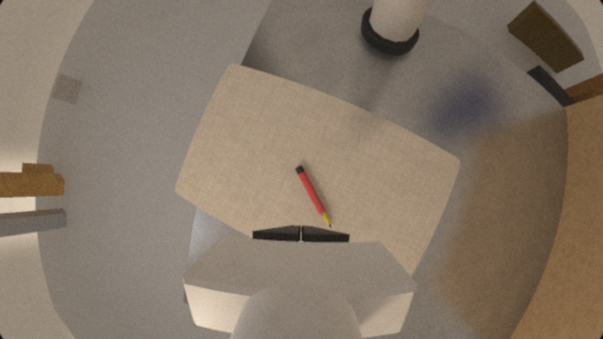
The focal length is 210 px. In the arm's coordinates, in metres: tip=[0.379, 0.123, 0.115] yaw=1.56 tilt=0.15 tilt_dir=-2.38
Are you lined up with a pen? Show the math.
Pen: at (313, 193)
Going straight down, the gripper lands at: (309, 211)
Offset right in the image ≈ 0.004 m
Offset up in the image ≈ 0.024 m
Image right, in the arm's axes = (cos(yaw), sin(yaw)) = (cos(1.56), sin(1.56)) = (0.011, 1.000)
Image up, in the arm's axes = (-sin(yaw), cos(yaw)) = (-1.000, 0.011)
Move = offset right × image right + offset up × image up = 0.004 × (0.011, 1.000) + 0.024 × (-1.000, 0.011) = (-0.024, 0.004) m
Target = tip + move = (0.379, 0.123) + (-0.024, 0.004) = (0.355, 0.127) m
Distance to move = √((-0.024)² + 0.004²) = 0.024 m
Lined up (within 0.02 m)? 0.024 ≥ 0.02, so no
